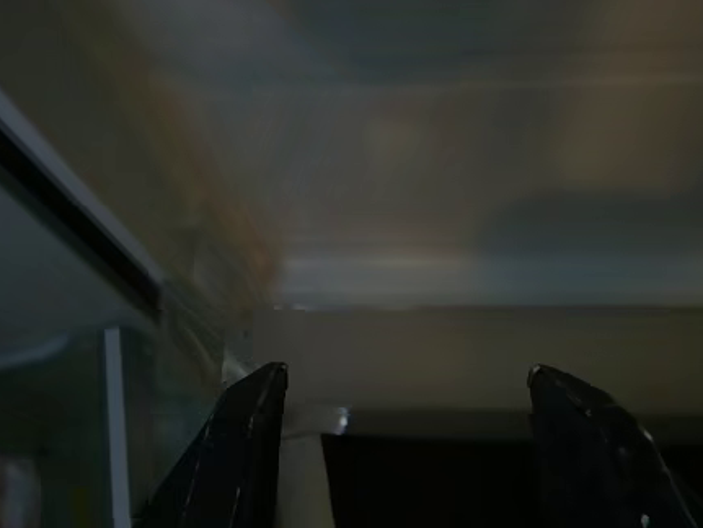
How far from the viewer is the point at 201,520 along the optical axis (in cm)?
7.3

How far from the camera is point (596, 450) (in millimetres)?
83

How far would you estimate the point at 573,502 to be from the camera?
0.09m

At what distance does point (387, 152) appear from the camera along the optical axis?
248 mm

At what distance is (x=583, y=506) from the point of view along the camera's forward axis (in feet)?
0.28

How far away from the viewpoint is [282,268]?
12.70 inches

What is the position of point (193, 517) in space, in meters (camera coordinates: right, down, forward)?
(-0.018, 0.028, 0.073)

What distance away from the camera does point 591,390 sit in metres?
0.10

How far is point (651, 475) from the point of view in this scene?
76 millimetres

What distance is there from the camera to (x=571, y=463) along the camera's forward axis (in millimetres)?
89
